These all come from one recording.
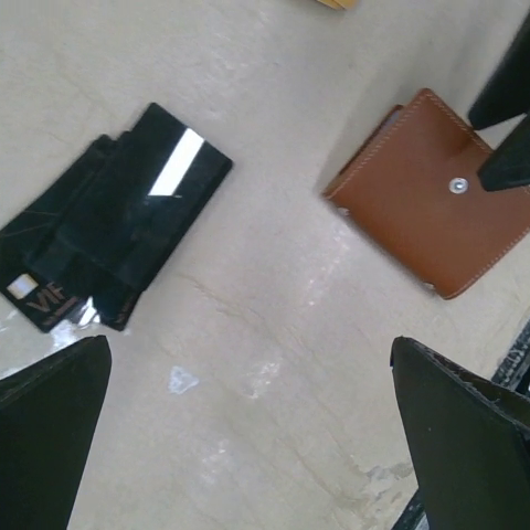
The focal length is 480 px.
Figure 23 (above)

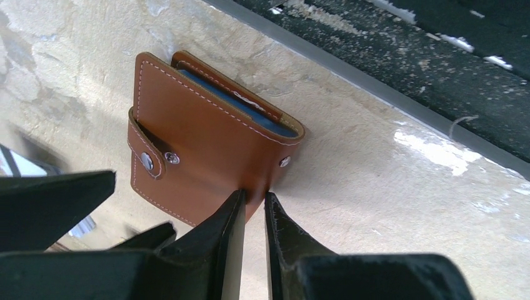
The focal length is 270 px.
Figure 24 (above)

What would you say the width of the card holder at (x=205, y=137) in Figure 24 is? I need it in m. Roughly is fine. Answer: The physical width of the card holder at (x=205, y=137) in Figure 24 comes out to 0.08 m.
